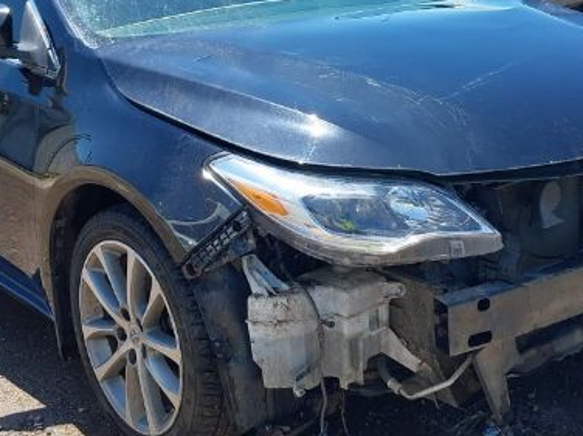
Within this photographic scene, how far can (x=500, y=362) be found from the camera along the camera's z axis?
2713mm

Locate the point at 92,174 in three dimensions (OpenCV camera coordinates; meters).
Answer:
(-0.59, -0.13, 3.06)

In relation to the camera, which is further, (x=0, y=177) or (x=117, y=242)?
(x=0, y=177)

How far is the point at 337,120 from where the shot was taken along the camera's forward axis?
2.72 metres

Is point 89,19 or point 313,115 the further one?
point 89,19

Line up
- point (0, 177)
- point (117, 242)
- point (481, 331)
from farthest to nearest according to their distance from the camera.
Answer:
point (0, 177) > point (117, 242) > point (481, 331)

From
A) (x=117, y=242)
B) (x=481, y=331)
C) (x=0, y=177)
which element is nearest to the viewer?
(x=481, y=331)

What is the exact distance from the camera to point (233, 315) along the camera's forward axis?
2.75m

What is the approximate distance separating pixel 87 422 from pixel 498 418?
1449 mm

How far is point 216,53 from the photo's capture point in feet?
10.3

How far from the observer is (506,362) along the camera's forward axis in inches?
108

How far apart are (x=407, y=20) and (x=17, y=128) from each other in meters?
1.37

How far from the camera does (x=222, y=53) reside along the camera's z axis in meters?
3.12

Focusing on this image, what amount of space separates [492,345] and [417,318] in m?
0.22

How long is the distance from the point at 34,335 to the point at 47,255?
3.03ft

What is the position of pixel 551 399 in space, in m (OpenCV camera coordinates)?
(0.85, 0.59, 3.37)

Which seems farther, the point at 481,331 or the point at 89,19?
the point at 89,19

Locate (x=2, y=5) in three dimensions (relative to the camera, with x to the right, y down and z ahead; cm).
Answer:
(-100, -74, 354)

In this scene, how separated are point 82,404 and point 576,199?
185 centimetres

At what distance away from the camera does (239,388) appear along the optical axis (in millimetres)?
2783

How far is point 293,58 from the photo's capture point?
3050 millimetres

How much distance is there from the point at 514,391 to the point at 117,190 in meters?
1.49

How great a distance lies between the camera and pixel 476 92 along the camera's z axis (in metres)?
2.86
